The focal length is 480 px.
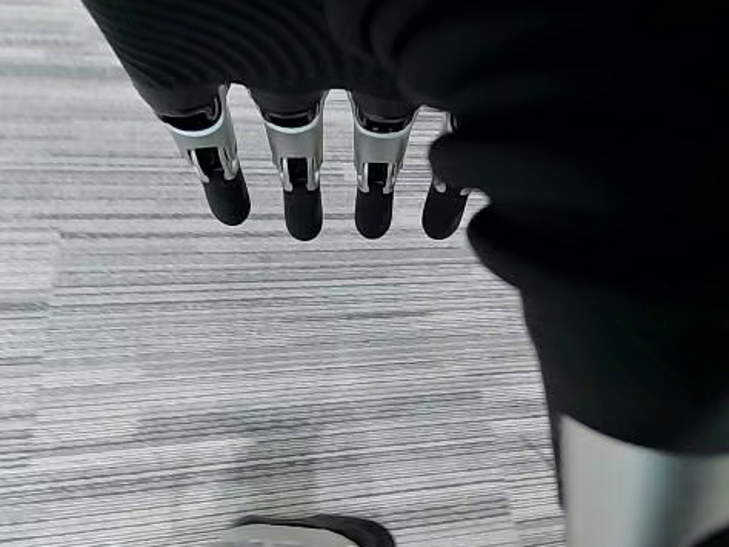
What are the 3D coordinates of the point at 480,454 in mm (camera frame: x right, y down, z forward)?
(143, 224, 584)

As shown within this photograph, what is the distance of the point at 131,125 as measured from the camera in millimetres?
726

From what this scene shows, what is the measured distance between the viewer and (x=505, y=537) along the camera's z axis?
542 mm

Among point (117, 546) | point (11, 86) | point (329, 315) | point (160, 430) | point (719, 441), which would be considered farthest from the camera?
point (11, 86)

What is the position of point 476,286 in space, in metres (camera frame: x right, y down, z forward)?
(0.160, 0.021, 0.707)

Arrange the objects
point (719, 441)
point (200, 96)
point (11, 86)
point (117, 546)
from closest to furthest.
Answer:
point (719, 441)
point (200, 96)
point (117, 546)
point (11, 86)

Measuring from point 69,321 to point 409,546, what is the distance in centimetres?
48.2

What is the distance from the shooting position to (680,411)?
2.48 inches

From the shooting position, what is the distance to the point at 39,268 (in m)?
0.59

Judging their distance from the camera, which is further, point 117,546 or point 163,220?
point 163,220

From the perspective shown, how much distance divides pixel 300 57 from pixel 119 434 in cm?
54.6

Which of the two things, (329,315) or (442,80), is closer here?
(442,80)

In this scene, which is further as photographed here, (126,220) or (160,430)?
(126,220)

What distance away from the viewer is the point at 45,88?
0.73 m

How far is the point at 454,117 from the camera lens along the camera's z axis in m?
0.07

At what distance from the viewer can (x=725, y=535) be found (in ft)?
0.23

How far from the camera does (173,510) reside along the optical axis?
0.48 meters

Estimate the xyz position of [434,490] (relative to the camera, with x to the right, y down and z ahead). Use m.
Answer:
(0.083, 0.258, 0.551)

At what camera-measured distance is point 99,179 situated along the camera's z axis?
2.195ft

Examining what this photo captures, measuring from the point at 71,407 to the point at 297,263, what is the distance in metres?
0.33

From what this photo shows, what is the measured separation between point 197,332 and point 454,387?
33.7cm

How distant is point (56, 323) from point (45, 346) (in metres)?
0.03

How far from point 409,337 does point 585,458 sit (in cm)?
57.4
